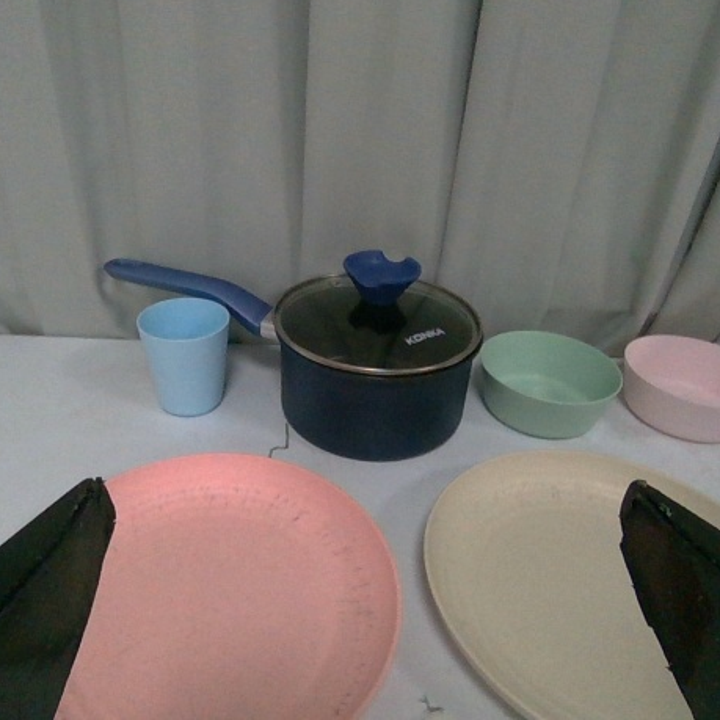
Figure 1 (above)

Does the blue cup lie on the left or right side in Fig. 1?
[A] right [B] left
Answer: [B] left
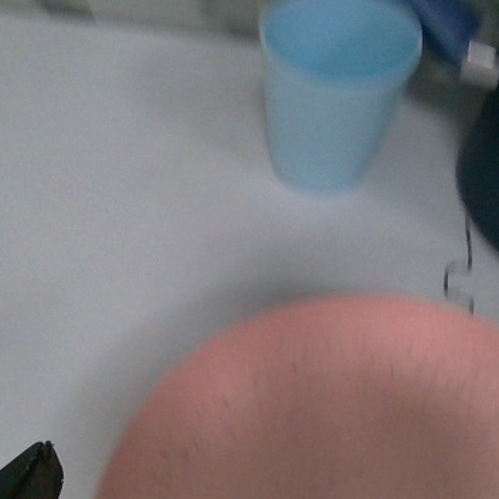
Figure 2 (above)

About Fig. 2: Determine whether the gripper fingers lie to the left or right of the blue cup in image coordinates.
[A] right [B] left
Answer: [B] left
